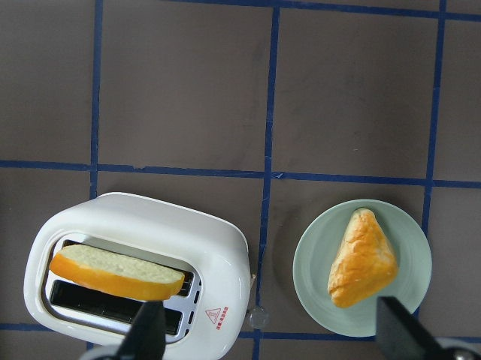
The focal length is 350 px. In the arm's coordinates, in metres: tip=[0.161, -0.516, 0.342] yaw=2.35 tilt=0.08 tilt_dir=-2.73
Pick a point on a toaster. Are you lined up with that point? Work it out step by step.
Toaster: pixel (188, 240)
Going straight down, the gripper lands at: (244, 215)
Offset right in the picture ≈ -0.062 m
Offset up in the picture ≈ -0.006 m
Picture right, in the arm's axes = (cos(yaw), sin(yaw)) = (cos(2.35), sin(2.35)) = (-0.703, 0.711)
Picture up, in the arm's axes = (-sin(yaw), cos(yaw)) = (-0.711, -0.703)
Move = offset right × picture right + offset up × picture up = -0.062 × (-0.703, 0.711) + (-0.006) × (-0.711, -0.703) = (0.048, -0.040) m
Goal = tip + move = (0.161, -0.516) + (0.048, -0.040) = (0.209, -0.556) m
Distance to move = √(0.048² + (-0.040)²) = 0.062 m
Lined up (within 0.02 m)? 0.062 ≥ 0.02, so no
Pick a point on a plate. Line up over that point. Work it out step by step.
Plate: pixel (319, 243)
Going straight down, the gripper lands at: (244, 215)
Offset right in the picture ≈ 0.108 m
Offset up in the picture ≈ -0.042 m
Picture right, in the arm's axes = (cos(yaw), sin(yaw)) = (cos(2.35), sin(2.35)) = (-0.703, 0.711)
Picture up, in the arm's axes = (-sin(yaw), cos(yaw)) = (-0.711, -0.703)
Move = offset right × picture right + offset up × picture up = 0.108 × (-0.703, 0.711) + (-0.042) × (-0.711, -0.703) = (-0.046, 0.106) m
Goal = tip + move = (0.161, -0.516) + (-0.046, 0.106) = (0.115, -0.410) m
Distance to move = √((-0.046)² + 0.106²) = 0.116 m
Lined up before moving (within 0.02 m)? 0.116 ≥ 0.02, so no
